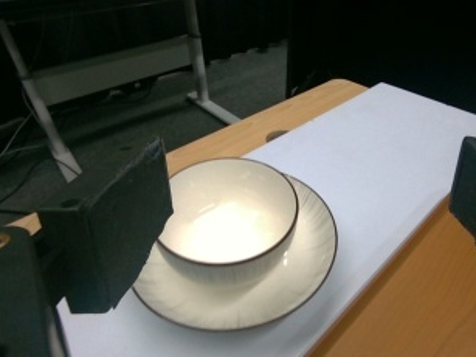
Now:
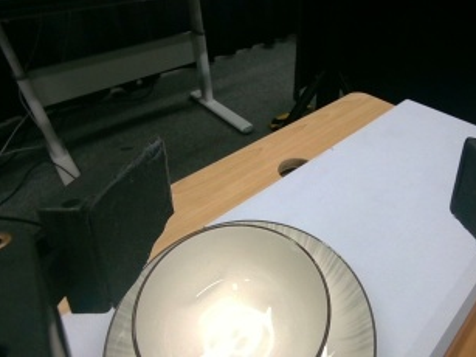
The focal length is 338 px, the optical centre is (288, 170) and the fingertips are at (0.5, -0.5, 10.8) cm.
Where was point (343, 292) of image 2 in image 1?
[316, 216]
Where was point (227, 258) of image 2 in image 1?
[220, 184]
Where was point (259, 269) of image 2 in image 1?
[247, 190]
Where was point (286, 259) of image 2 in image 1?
[267, 183]
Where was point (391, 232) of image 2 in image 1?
[360, 180]
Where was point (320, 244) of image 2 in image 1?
[298, 182]
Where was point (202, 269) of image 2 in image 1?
[199, 192]
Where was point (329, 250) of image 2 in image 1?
[305, 187]
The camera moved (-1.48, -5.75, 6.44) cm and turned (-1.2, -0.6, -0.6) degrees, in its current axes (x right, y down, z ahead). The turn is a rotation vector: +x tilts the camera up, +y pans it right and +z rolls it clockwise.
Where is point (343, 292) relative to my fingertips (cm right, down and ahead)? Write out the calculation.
Same point in image 1: (316, 216)
Lens distortion: small
With the camera's turn undone = (316, 216) rotated by (1.2, 0.6, 0.6) degrees = (319, 209)
Disparity in y = 209 - 292 = -83 px
Pixels from centre = 209 - 170 = 39 px
Depth = (focal length × move down - pixels from centre × move ahead) / disparity = (338 × (-5.75) - 39 × 6.44) / (-83) = (-1943.5 - 251.16) / (-83) = -2194.66 / (-83) = 26.4 cm
Right of the camera = (x - centre x) × depth / focal length = (343 - 288) × 26.4 / 338 = 4.3 cm
Down from the camera = (y - centre y) × depth / focal length = (292 - 170) × 26.4 / 338 = 9.5 cm
Offset = (right, down, depth) - fingertips = (4.3, 9.5, 26.4) - (0.5, -0.5, 10.8) = (3.8, 10.0, 15.6) cm
Is that point where the fingertips would close? no
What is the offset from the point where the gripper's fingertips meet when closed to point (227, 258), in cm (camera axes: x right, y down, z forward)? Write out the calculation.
Same point in image 1: (220, 184)
Lens distortion: small
With the camera's turn undone = (220, 184) rotated by (1.2, 0.6, 0.6) degrees = (224, 176)
Disparity in y = 176 - 258 = -82 px
Pixels from centre = 176 - 170 = 6 px
Depth = (focal length × move down - pixels from centre × move ahead) / disparity = (338 × (-5.75) - 6 × 6.44) / (-82) = (-1943.5 - 38.64) / (-82) = -1982.14 / (-82) = 24.2 cm
Right of the camera = (x - centre x) × depth / focal length = (227 - 288) × 24.2 / 338 = -4.4 cm
Down from the camera = (y - centre y) × depth / focal length = (258 - 170) × 24.2 / 338 = 6.3 cm
Offset = (right, down, depth) - fingertips = (-4.4, 6.3, 24.2) - (0.5, -0.5, 10.8) = (-4.9, 6.8, 13.4) cm
Is that point where the fingertips would close? no
